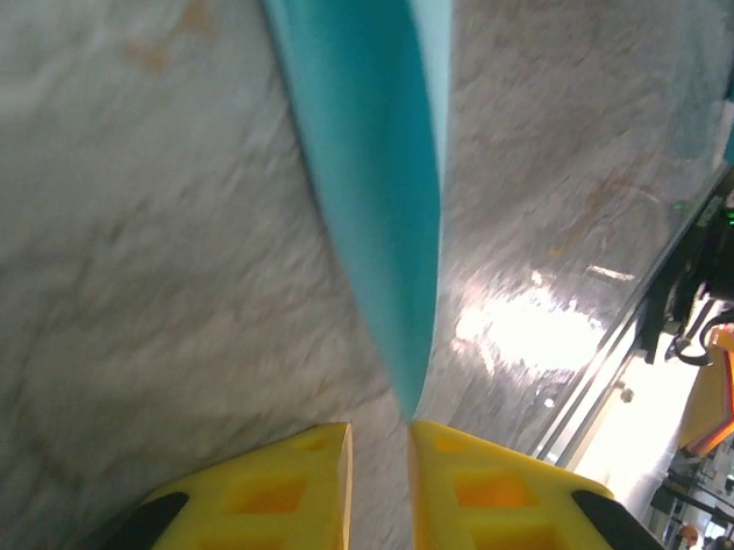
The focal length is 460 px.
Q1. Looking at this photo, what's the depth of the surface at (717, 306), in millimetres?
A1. About 344 mm

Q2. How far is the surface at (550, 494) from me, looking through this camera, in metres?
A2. About 0.062 m

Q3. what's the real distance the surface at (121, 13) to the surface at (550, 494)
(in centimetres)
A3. About 7.8 cm

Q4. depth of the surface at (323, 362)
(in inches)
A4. About 3.3 in

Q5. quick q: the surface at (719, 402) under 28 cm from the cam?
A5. No

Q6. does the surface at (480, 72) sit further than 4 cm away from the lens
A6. Yes

